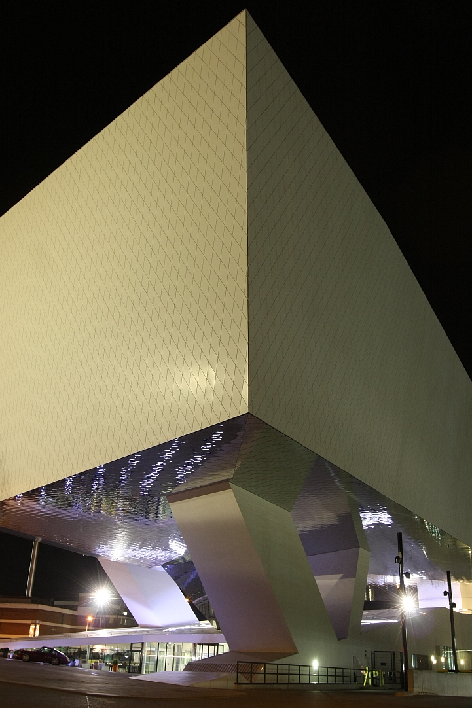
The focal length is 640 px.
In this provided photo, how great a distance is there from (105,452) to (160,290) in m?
5.80

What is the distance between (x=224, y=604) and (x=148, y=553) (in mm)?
16279

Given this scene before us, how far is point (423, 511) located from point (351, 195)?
15.2 meters

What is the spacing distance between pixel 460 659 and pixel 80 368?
38.0 metres

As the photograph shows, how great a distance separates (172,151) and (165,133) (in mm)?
774

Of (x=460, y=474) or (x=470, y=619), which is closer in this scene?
(x=460, y=474)

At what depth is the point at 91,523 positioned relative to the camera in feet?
99.3

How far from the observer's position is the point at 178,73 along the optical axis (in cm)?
1933

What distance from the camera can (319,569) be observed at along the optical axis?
3088cm

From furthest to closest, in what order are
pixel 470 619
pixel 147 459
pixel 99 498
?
pixel 470 619 → pixel 99 498 → pixel 147 459

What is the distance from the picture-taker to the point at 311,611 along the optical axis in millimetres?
23278

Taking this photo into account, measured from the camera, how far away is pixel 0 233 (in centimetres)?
2916

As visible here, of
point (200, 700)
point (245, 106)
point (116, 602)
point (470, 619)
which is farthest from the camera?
point (116, 602)

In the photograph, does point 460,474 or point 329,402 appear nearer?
point 329,402

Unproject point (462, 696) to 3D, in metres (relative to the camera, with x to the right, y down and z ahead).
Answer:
(9.50, 14.36, 27.16)

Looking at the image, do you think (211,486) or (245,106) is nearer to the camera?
(245,106)

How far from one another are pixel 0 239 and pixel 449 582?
29.7 meters

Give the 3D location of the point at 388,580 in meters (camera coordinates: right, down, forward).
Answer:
(11.07, 16.45, 46.89)

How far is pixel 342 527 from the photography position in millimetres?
29148

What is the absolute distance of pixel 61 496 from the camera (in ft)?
83.9

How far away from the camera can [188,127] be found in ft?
61.7

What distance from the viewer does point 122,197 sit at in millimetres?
21365

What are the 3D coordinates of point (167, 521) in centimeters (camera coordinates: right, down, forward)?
(-303, 738, 2855)
